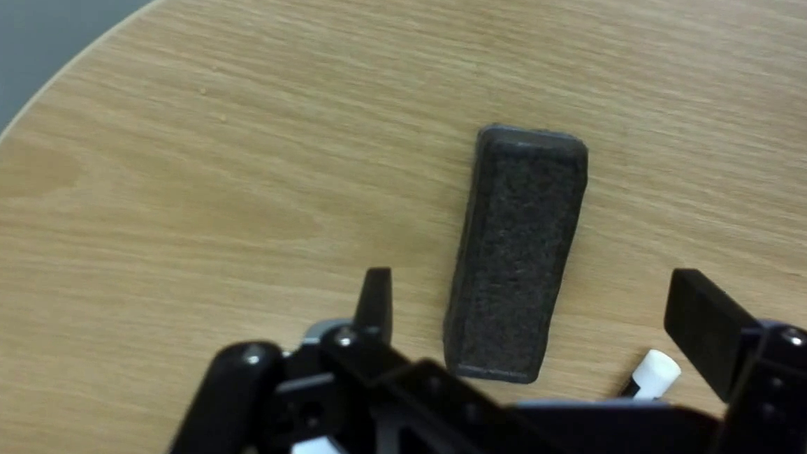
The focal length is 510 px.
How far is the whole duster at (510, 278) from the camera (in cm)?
26.0
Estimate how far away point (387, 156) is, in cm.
25.4
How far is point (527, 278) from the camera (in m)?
0.25
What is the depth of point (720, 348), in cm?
13.1
